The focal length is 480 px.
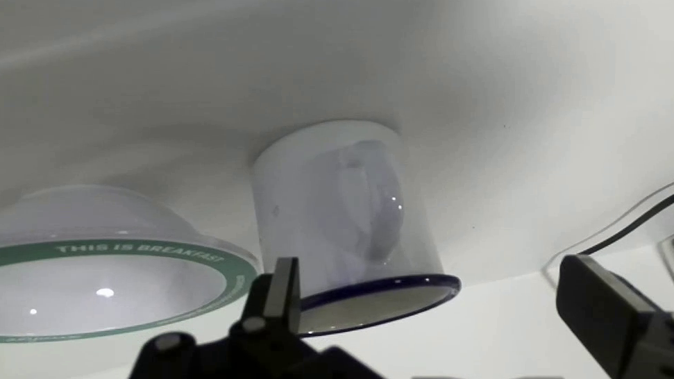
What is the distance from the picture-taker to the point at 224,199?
0.260 m

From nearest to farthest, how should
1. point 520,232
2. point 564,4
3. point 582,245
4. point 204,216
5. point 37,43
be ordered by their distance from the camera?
point 37,43, point 564,4, point 204,216, point 520,232, point 582,245

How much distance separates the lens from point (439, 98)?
215mm

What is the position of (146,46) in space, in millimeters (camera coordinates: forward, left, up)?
(154, 61, 46)

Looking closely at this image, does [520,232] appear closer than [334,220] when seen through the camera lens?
No

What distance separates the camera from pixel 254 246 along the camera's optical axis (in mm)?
333

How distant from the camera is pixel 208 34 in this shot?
154mm

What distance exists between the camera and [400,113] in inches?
8.63

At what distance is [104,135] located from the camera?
18.8cm

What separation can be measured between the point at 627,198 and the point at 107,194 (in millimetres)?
425

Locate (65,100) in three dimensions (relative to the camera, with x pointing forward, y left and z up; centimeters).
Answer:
(16.6, 9.5, 3.1)

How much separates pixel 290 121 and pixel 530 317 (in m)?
0.561

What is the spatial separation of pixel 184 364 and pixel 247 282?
0.488 ft

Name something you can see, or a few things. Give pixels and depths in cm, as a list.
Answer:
- white mug (316, 205): 19.6 cm
- tabletop (498, 164): 29.7 cm
- green-rimmed bowl (80, 214): 20.1 cm

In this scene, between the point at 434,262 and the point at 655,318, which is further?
the point at 434,262

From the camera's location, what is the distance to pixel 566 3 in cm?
17.8

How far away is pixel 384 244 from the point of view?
0.594 ft

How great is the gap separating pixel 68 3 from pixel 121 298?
0.165 meters
